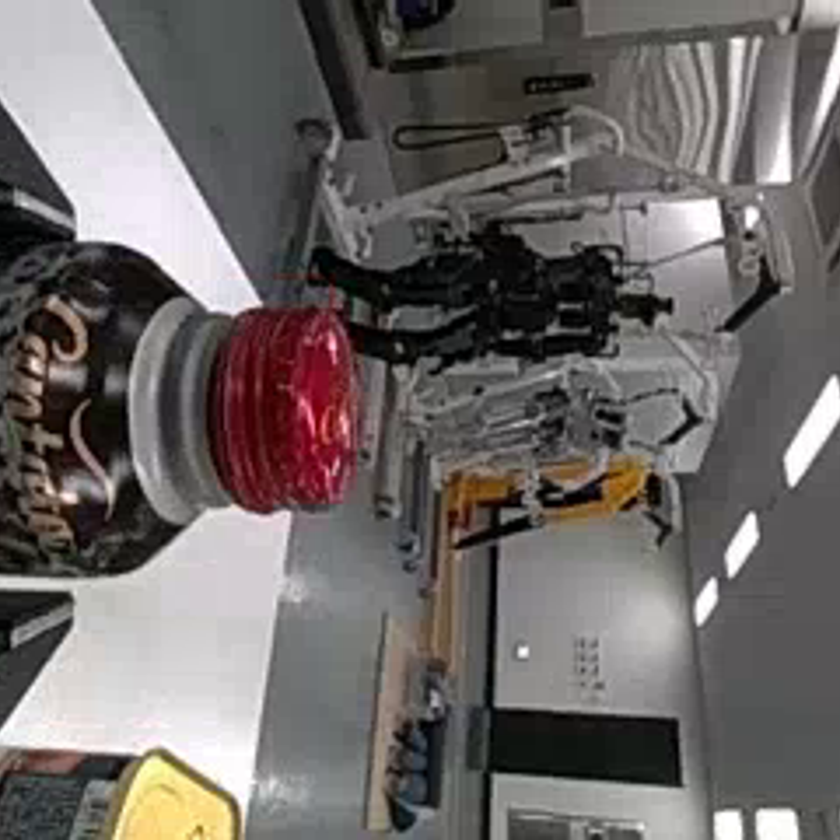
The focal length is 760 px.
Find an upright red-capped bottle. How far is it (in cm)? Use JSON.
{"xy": [299, 414], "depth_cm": 14.0}
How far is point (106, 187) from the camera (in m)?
0.32
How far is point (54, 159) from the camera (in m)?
0.28
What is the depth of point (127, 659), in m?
0.32
